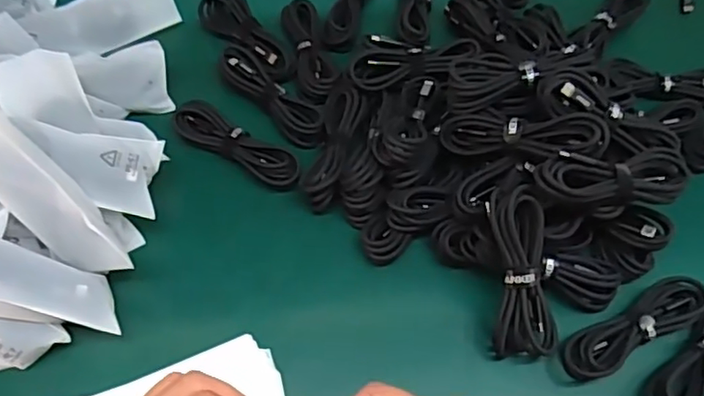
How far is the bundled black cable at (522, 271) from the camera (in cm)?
38.4
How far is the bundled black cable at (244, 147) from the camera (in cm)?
46.1
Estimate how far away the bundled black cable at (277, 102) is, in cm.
48.7
